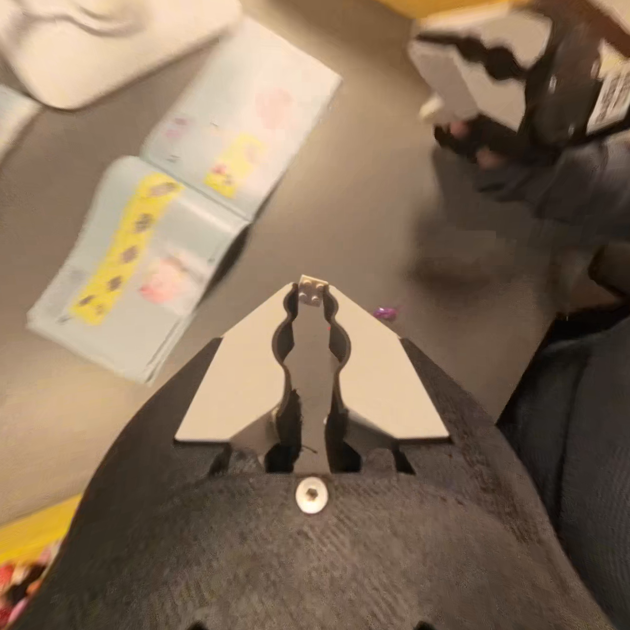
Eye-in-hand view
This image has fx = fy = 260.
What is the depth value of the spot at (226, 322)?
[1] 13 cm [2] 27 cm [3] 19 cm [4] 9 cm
2
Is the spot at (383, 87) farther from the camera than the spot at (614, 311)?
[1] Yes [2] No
2
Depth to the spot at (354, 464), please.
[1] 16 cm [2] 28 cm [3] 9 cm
2
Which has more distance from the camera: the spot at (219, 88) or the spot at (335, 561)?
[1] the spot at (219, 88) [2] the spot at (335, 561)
1
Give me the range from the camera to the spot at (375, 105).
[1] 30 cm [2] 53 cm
1
